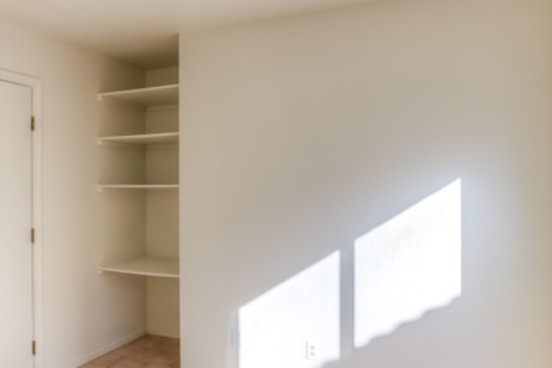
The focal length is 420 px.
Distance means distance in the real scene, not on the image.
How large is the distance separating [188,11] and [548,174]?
2253 mm

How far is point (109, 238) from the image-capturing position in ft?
11.6

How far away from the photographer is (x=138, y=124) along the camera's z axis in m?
3.89

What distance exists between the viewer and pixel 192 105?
2983 millimetres

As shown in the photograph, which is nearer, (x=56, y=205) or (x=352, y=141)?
(x=352, y=141)

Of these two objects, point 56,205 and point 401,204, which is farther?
point 56,205

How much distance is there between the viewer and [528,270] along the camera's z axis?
7.25ft

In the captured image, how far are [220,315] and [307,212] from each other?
38.3 inches

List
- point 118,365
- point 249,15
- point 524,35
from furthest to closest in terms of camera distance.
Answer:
point 118,365 → point 249,15 → point 524,35

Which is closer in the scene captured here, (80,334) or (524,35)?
(524,35)

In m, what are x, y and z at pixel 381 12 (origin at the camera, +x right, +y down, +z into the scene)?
(0.62, -1.01, 2.49)

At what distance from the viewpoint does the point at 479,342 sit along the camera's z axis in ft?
7.48

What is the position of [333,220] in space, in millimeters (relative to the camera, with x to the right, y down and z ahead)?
(350, 224, 2572)

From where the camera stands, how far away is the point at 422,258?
2374 millimetres

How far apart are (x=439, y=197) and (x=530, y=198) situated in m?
0.44

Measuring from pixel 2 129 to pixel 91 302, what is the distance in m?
1.51

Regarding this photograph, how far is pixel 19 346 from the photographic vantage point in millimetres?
2829

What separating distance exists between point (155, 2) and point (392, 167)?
1.71 m

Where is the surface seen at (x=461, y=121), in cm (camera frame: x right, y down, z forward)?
(101, -34, 233)

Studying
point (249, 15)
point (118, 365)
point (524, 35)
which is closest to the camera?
point (524, 35)

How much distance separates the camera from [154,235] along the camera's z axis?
155 inches

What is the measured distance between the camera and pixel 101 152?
347 centimetres

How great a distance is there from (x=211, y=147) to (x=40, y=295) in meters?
1.62
